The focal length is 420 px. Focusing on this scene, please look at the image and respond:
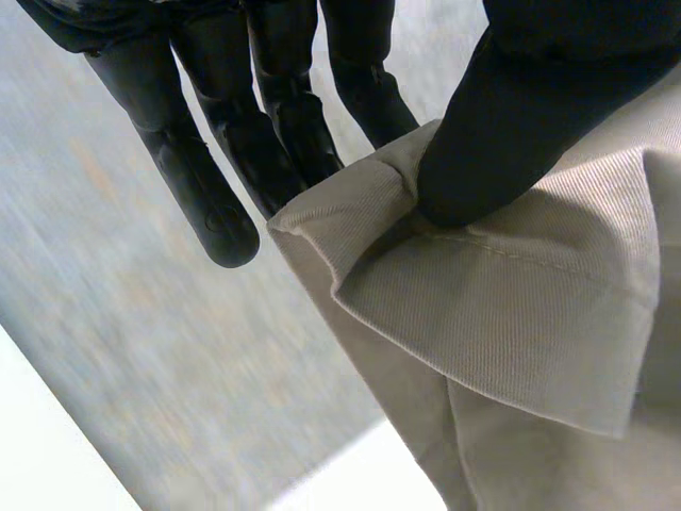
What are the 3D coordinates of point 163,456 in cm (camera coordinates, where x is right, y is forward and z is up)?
(-27.9, 64.9, -30.9)

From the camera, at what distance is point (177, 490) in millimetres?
656

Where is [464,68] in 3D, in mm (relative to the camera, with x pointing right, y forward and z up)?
(226, 763, 350)

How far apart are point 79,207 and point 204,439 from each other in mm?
407

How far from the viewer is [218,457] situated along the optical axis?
670 millimetres

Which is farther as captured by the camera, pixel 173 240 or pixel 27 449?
pixel 173 240

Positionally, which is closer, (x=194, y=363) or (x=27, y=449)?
(x=27, y=449)

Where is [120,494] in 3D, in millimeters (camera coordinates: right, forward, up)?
(-324, 608, -346)

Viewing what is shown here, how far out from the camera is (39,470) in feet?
1.636

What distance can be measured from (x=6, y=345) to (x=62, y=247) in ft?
0.501

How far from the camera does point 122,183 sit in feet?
2.063

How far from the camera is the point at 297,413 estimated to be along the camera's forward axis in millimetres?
700

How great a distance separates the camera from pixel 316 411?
708mm

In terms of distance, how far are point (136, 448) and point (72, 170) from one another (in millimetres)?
432

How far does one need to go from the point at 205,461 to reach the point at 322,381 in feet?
0.734

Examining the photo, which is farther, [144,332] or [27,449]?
[144,332]

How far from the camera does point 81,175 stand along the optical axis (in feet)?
2.020

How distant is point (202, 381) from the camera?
0.662m

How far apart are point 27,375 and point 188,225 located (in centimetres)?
30.5

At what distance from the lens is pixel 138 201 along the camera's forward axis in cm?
63.5

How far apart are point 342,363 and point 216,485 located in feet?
0.920
